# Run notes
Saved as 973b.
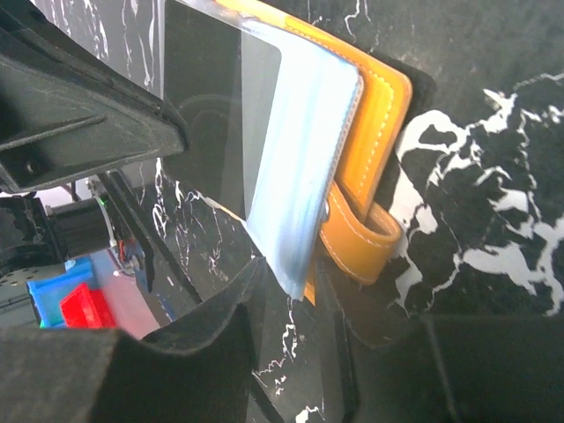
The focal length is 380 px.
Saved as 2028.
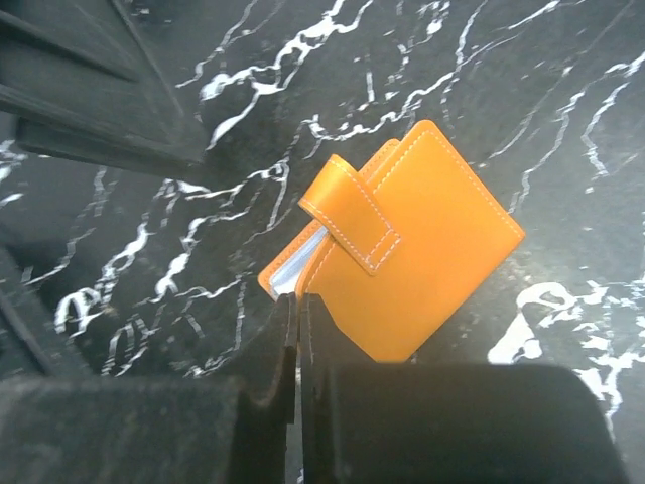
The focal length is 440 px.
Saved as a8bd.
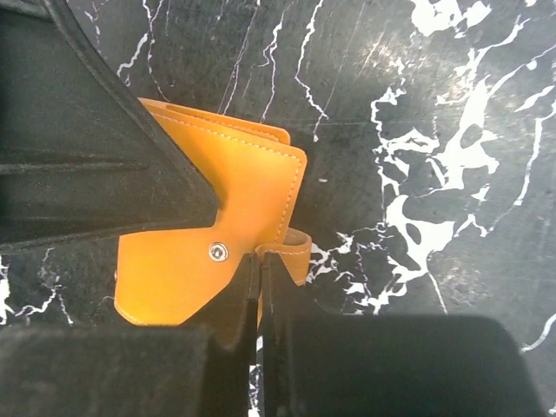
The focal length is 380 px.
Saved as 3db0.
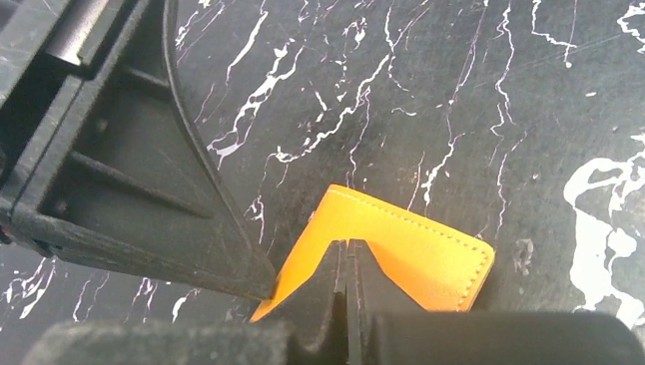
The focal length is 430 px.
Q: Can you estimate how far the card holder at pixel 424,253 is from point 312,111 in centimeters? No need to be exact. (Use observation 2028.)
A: 12
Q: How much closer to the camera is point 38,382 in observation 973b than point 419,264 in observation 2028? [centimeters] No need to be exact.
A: 14
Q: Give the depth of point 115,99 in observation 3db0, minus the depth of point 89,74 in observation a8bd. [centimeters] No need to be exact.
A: 5
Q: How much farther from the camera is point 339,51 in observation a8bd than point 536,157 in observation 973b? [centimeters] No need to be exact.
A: 6
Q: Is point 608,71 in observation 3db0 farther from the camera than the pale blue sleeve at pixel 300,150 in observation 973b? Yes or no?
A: yes
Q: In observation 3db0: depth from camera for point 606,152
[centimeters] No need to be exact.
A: 14
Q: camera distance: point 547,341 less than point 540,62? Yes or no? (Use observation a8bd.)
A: no
